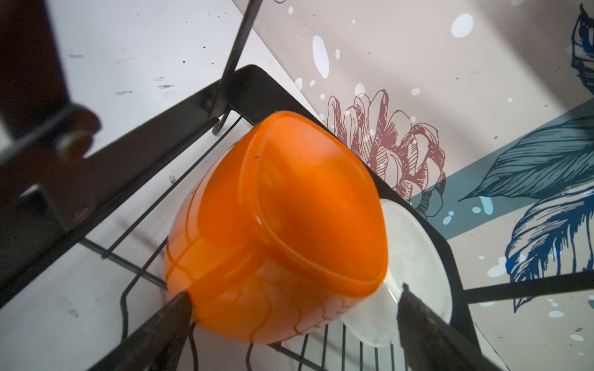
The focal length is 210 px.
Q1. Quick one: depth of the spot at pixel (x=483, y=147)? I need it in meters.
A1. about 0.293 meters

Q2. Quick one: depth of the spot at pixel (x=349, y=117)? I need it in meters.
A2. about 0.376 meters

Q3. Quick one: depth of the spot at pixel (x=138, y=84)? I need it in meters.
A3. about 0.186 meters

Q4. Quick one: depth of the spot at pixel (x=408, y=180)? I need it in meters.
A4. about 0.356 meters

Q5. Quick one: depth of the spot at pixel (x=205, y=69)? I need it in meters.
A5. about 0.249 meters

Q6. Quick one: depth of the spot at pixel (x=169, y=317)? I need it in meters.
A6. about 0.078 meters

